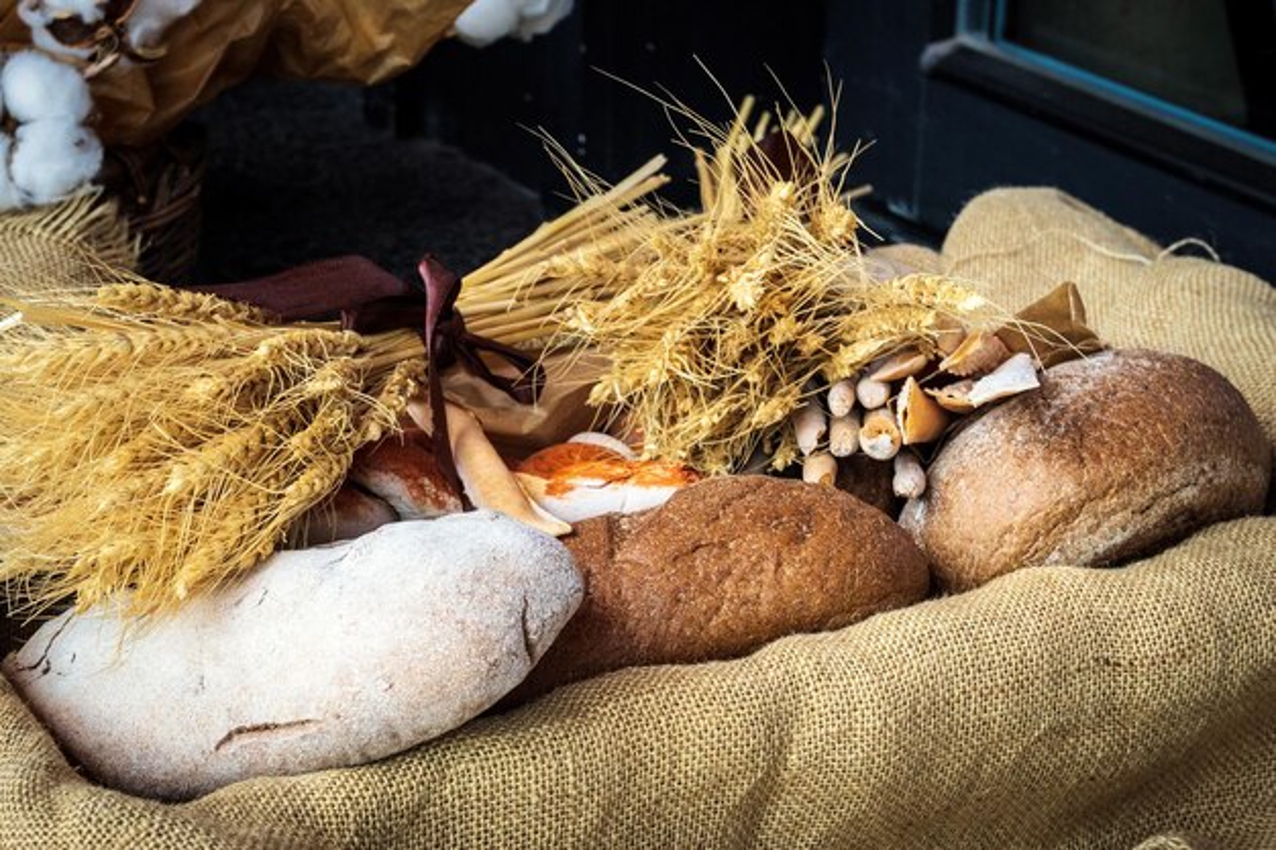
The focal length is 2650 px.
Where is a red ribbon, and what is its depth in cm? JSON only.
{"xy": [390, 312], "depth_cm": 163.6}
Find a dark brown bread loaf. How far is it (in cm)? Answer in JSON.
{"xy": [724, 575], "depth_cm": 151.2}
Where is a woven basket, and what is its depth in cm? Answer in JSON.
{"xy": [162, 200], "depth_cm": 200.3}
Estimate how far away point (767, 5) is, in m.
2.586
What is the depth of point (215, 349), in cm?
150.1
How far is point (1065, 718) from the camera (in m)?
1.488
